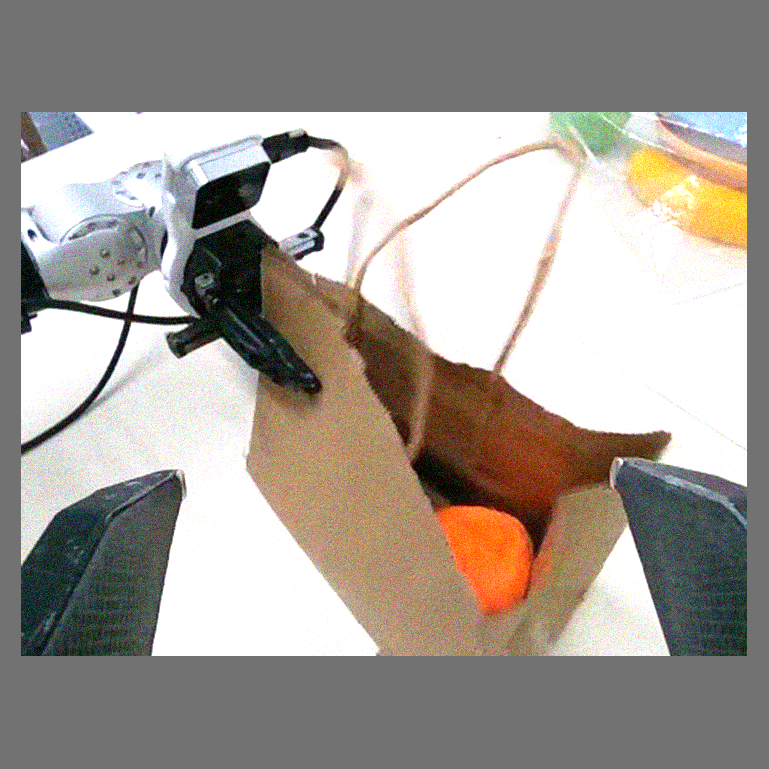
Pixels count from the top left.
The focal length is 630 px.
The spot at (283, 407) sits 32.6 cm from the camera.
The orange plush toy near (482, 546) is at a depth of 27.3 cm.
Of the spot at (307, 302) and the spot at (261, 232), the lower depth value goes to the spot at (307, 302).
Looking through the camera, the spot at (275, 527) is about 37.1 cm away.
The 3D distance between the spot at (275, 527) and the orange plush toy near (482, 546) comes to 14.6 cm.
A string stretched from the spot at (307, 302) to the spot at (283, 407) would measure 6.9 cm.
